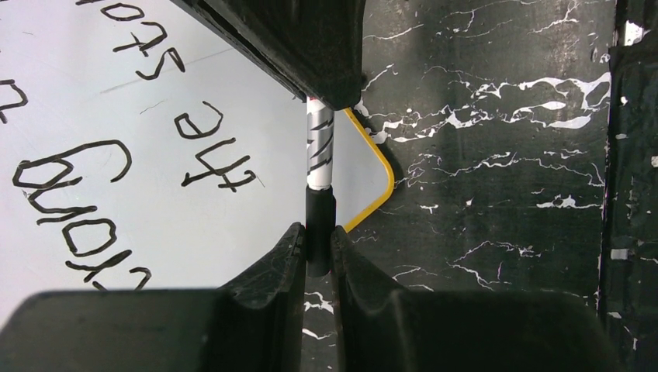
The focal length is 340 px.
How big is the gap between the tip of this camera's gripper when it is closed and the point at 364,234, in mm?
202

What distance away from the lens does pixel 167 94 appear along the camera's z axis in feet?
0.791

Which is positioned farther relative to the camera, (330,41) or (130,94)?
(130,94)

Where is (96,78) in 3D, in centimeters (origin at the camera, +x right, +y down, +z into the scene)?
(-15.4, -7.5, 22.6)

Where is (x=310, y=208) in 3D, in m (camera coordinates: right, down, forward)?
(-0.005, 0.008, 0.134)

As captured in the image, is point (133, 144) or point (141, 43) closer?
point (133, 144)

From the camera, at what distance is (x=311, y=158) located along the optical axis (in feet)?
0.419

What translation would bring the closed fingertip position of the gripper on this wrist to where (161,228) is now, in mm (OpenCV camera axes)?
(-102, 8, 66)

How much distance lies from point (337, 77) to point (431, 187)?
0.226m

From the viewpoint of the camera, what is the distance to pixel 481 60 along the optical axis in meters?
0.268

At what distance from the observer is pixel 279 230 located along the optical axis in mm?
244

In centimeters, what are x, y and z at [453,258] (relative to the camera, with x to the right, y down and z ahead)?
(12.3, 6.5, 31.5)

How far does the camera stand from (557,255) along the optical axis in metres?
0.280

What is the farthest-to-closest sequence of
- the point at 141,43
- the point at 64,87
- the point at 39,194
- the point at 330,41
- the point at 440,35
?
the point at 440,35
the point at 141,43
the point at 64,87
the point at 39,194
the point at 330,41

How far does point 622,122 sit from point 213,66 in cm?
31.1

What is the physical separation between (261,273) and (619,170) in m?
0.295

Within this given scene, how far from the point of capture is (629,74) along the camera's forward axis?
0.236 meters

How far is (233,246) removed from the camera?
22.8 centimetres

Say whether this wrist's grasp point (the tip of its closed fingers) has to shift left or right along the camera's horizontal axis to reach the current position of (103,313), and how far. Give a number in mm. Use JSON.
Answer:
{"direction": "left", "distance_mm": 18}

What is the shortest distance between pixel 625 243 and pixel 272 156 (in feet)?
0.934

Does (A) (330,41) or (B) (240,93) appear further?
(B) (240,93)

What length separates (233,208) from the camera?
9.28 inches

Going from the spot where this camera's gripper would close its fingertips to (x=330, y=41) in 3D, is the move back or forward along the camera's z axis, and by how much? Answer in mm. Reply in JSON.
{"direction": "back", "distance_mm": 51}

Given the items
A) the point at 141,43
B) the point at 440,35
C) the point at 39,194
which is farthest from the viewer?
the point at 440,35

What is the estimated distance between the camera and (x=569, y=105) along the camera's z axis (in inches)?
9.96

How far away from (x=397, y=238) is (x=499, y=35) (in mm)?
195

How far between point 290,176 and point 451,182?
14.6 cm
